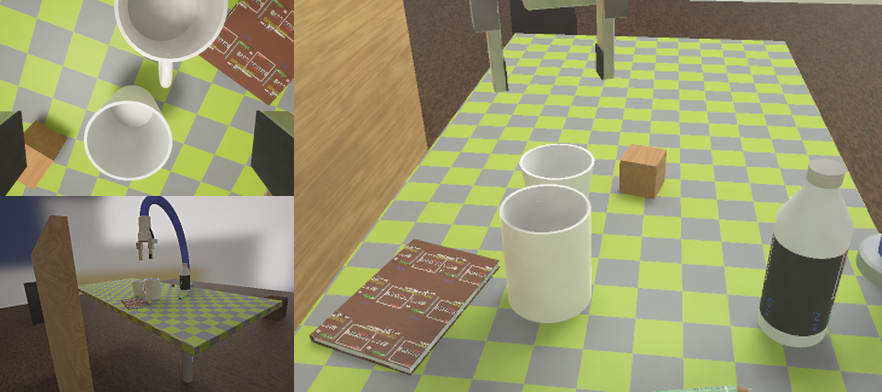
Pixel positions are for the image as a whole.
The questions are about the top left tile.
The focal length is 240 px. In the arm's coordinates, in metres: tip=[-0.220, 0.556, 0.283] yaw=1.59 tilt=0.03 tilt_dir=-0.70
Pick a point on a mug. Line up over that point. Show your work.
Mug: pixel (170, 6)
Spot straight below the gripper: (143, 47)
Gap right in the image ≈ 0.033 m
Gap up in the image ≈ 0.051 m
Image right, in the arm's axes = (cos(yaw), sin(yaw)) = (cos(1.59), sin(1.59)) = (-0.019, 1.000)
Image up, in the arm's axes = (-sin(yaw), cos(yaw)) = (-1.000, -0.019)
Move = gap right × image right + gap up × image up = 0.033 × (-0.019, 1.000) + 0.051 × (-1.000, -0.019) = (-0.052, 0.032) m
Target = tip + move = (-0.220, 0.556) + (-0.052, 0.032) = (-0.272, 0.588) m
Distance to move = √((-0.052)² + 0.032²) = 0.061 m
Lined up to begin with (within 0.02 m)? 0.061 ≥ 0.02, so no
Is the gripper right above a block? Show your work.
Block: pixel (39, 152)
Spot straight below the gripper: (143, 47)
Gap right in the image ≈ -0.123 m
Gap up in the image ≈ -0.121 m
Image right, in the arm's axes = (cos(yaw), sin(yaw)) = (cos(1.59), sin(1.59)) = (-0.019, 1.000)
Image up, in the arm's axes = (-sin(yaw), cos(yaw)) = (-1.000, -0.019)
Move = gap right × image right + gap up × image up = -0.123 × (-0.019, 1.000) + (-0.121) × (-1.000, -0.019) = (0.123, -0.121) m
Target = tip + move = (-0.220, 0.556) + (0.123, -0.121) = (-0.097, 0.435) m
Distance to move = √(0.123² + (-0.121)²) = 0.173 m
Lined up (within 0.02 m)? 0.173 ≥ 0.02, so no
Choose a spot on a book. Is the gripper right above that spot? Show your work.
Book: pixel (273, 23)
Spot straight below the gripper: (143, 47)
Gap right in the image ≈ 0.157 m
Gap up in the image ≈ 0.032 m
Image right, in the arm's axes = (cos(yaw), sin(yaw)) = (cos(1.59), sin(1.59)) = (-0.019, 1.000)
Image up, in the arm's axes = (-sin(yaw), cos(yaw)) = (-1.000, -0.019)
Move = gap right × image right + gap up × image up = 0.157 × (-0.019, 1.000) + 0.032 × (-1.000, -0.019) = (-0.035, 0.156) m
Target = tip + move = (-0.220, 0.556) + (-0.035, 0.156) = (-0.255, 0.712) m
Distance to move = √((-0.035)² + 0.156²) = 0.160 m
Lined up (within 0.02 m)? 0.160 ≥ 0.02, so no
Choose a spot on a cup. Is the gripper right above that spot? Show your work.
Cup: pixel (128, 135)
Spot straight below the gripper: (143, 47)
Gap right in the image ≈ -0.018 m
Gap up in the image ≈ -0.114 m
Image right, in the arm's axes = (cos(yaw), sin(yaw)) = (cos(1.59), sin(1.59)) = (-0.019, 1.000)
Image up, in the arm's axes = (-sin(yaw), cos(yaw)) = (-1.000, -0.019)
Move = gap right × image right + gap up × image up = -0.018 × (-0.019, 1.000) + (-0.114) × (-1.000, -0.019) = (0.114, -0.016) m
Target = tip + move = (-0.220, 0.556) + (0.114, -0.016) = (-0.106, 0.540) m
Distance to move = √(0.114² + (-0.016)²) = 0.115 m
Lined up (within 0.02 m)? 0.115 ≥ 0.02, so no
